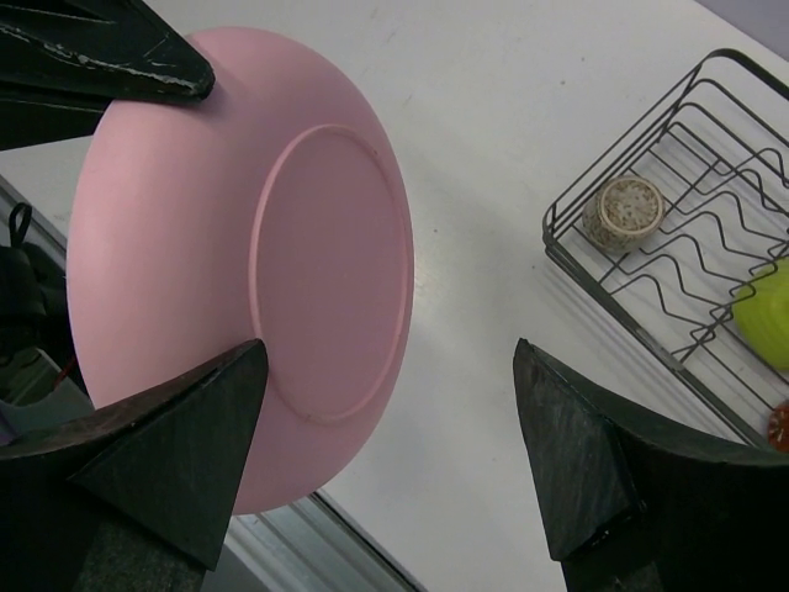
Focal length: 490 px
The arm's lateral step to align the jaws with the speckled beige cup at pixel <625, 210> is 0.218 m to the right.
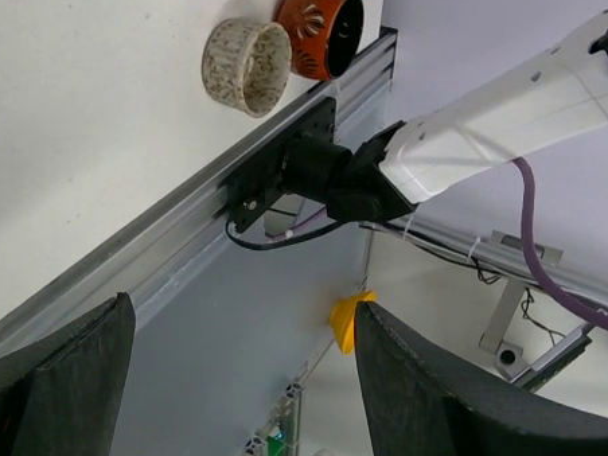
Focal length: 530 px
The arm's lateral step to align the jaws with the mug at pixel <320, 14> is 0.048 m to the right.
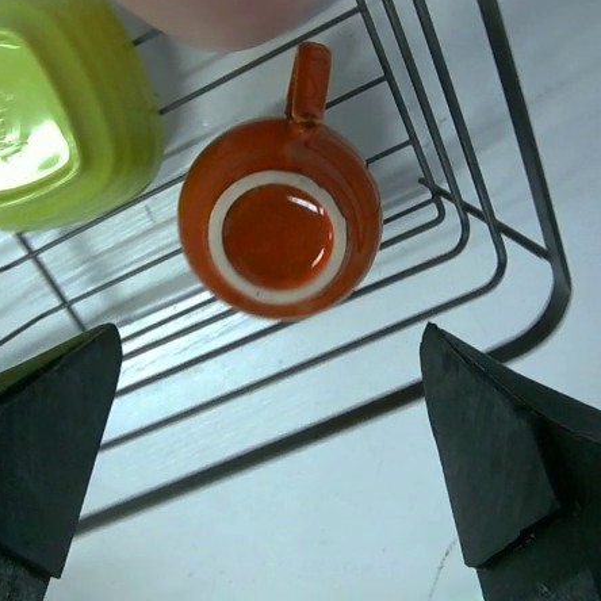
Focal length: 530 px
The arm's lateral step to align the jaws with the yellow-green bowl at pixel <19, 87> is 0.090 m to the left.
